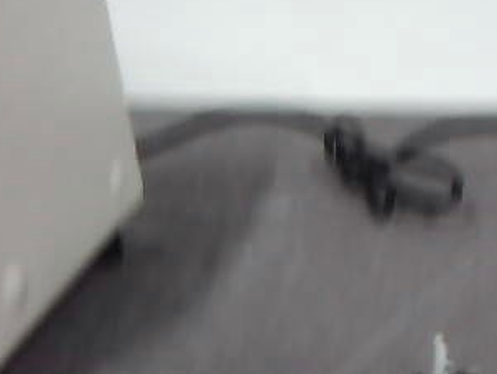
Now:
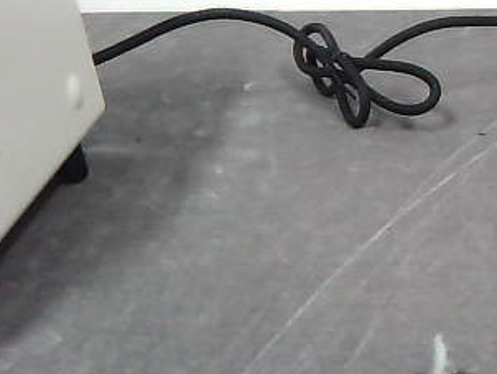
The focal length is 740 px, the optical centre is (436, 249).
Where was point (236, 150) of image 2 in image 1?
[265, 239]
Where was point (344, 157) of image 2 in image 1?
[369, 247]
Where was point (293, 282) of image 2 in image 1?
[317, 366]
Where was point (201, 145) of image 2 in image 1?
[232, 234]
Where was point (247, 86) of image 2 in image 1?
[279, 177]
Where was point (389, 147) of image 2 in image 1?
[412, 239]
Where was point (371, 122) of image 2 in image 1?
[395, 215]
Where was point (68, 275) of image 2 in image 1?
[101, 353]
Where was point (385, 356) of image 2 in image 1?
out of view
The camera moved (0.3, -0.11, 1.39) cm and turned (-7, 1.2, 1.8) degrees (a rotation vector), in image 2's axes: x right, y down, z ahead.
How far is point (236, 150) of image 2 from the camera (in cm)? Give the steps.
Same point in image 1: (265, 239)
Lens distortion: small
Corrected for the turn = (265, 239) rotated by (7, -1.2, -1.8) degrees = (245, 153)
Shift in x = 245 - 236 = 9 px, too small to triangulate
Estimated depth ~ 46.9 cm
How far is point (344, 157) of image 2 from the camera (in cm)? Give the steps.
Same point in image 1: (369, 247)
Lens distortion: small
Corrected for the turn = (369, 247) rotated by (7, -1.2, -1.8) degrees = (351, 158)
Shift in x = 351 - 344 = 7 px, too small to triangulate
Estimated depth ~ 46.2 cm
